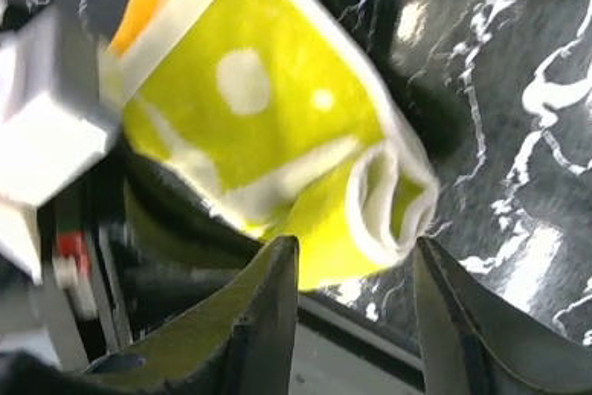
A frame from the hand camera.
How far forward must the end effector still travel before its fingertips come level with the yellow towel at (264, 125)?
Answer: 123 mm.
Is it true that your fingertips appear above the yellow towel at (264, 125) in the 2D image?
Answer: No.
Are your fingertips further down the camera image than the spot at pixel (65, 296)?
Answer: No.
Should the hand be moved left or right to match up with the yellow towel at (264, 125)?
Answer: That's left.
